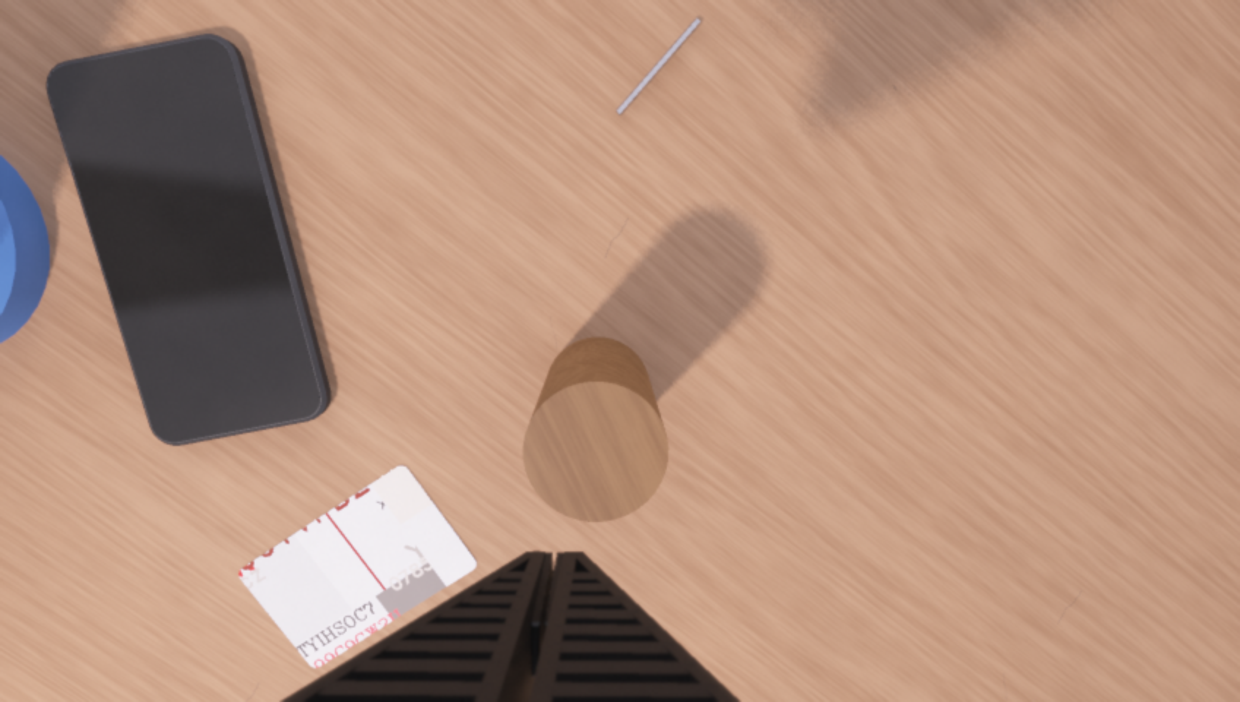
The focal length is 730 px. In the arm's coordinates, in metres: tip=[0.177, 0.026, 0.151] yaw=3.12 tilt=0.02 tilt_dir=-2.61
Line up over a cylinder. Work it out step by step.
Cylinder: pixel (595, 433)
Going straight down, the gripper lands at: (573, 443)
Offset right in the picture ≈ 0.007 m
Offset up in the picture ≈ 0.003 m
Picture right, in the arm's axes = (cos(yaw), sin(yaw)) = (cos(3.12), sin(3.12)) = (-1.000, 0.022)
Picture up, in the arm's axes = (-sin(yaw), cos(yaw)) = (-0.022, -1.000)
Move = offset right · picture right + offset up · picture up = 0.007 · (-1.000, 0.022) + 0.003 · (-0.022, -1.000) = (-0.007, -0.003) m
Target = tip + move = (0.177, 0.026) + (-0.007, -0.003) = (0.170, 0.023) m
Distance to move = √((-0.007)² + (-0.003)²) = 0.008 m
Lined up before the move (within 0.02 m)? 0.008 < 0.02, so yes
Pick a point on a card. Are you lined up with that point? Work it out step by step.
Card: pixel (358, 566)
Going straight down, the gripper lands at: (573, 443)
Offset right in the picture ≈ -0.092 m
Offset up in the picture ≈ -0.080 m
Picture right, in the arm's axes = (cos(yaw), sin(yaw)) = (cos(3.12), sin(3.12)) = (-1.000, 0.022)
Picture up, in the arm's axes = (-sin(yaw), cos(yaw)) = (-0.022, -1.000)
Move = offset right · picture right + offset up · picture up = -0.092 · (-1.000, 0.022) + (-0.080) · (-0.022, -1.000) = (0.094, 0.078) m
Target = tip + move = (0.177, 0.026) + (0.094, 0.078) = (0.271, 0.104) m
Distance to move = √(0.094² + 0.078²) = 0.122 m
Lined up (within 0.02 m)? 0.122 ≥ 0.02, so no
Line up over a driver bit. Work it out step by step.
Driver bit: pixel (658, 66)
Going straight down, the gripper lands at: (573, 443)
Offset right in the picture ≈ 0.028 m
Offset up in the picture ≈ 0.122 m
Picture right, in the arm's axes = (cos(yaw), sin(yaw)) = (cos(3.12), sin(3.12)) = (-1.000, 0.022)
Picture up, in the arm's axes = (-sin(yaw), cos(yaw)) = (-0.022, -1.000)
Move = offset right · picture right + offset up · picture up = 0.028 · (-1.000, 0.022) + 0.122 · (-0.022, -1.000) = (-0.031, -0.121) m
Target = tip + move = (0.177, 0.026) + (-0.031, -0.121) = (0.146, -0.095) m
Distance to move = √((-0.031)² + (-0.121)²) = 0.125 m
Lined up before the move (within 0.02 m)? 0.125 ≥ 0.02, so no
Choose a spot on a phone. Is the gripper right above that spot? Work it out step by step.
Phone: pixel (190, 237)
Going straight down, the gripper lands at: (573, 443)
Offset right in the picture ≈ -0.147 m
Offset up in the picture ≈ 0.055 m
Picture right, in the arm's axes = (cos(yaw), sin(yaw)) = (cos(3.12), sin(3.12)) = (-1.000, 0.022)
Picture up, in the arm's axes = (-sin(yaw), cos(yaw)) = (-0.022, -1.000)
Move = offset right · picture right + offset up · picture up = -0.147 · (-1.000, 0.022) + 0.055 · (-0.022, -1.000) = (0.146, -0.058) m
Target = tip + move = (0.177, 0.026) + (0.146, -0.058) = (0.323, -0.032) m
Distance to move = √(0.146² + (-0.058)²) = 0.157 m
Lined up (within 0.02 m)? 0.157 ≥ 0.02, so no
